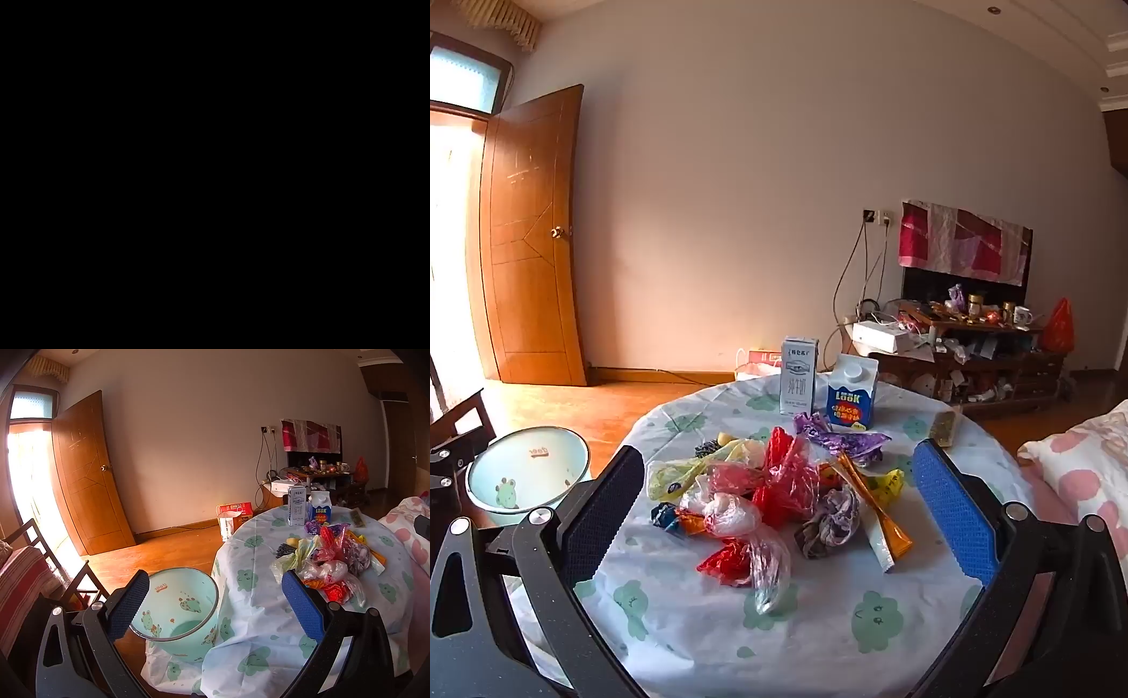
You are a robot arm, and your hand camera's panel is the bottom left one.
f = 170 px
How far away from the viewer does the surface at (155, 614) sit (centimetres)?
41.6cm or so.
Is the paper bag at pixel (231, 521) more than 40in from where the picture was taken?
yes
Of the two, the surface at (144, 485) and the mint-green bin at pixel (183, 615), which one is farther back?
The surface at (144, 485), I'd say.
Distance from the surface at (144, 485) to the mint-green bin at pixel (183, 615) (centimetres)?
I get 154.6cm.
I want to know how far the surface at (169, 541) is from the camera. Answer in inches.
About 70.6in.
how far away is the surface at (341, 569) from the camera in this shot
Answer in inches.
Close to 8.9in.
